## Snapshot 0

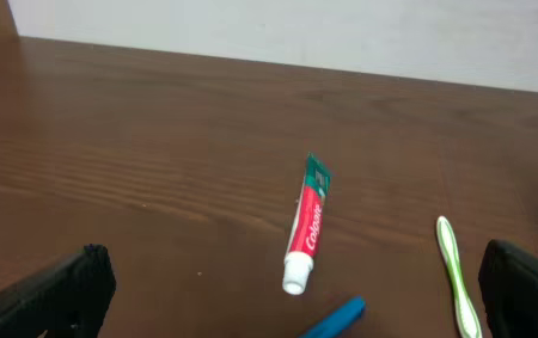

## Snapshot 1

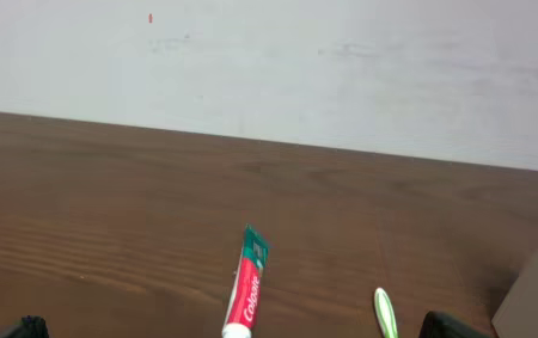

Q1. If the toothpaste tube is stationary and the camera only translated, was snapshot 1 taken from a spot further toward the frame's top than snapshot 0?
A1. yes

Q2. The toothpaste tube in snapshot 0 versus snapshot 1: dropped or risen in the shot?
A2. risen

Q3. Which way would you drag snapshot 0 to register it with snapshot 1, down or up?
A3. down

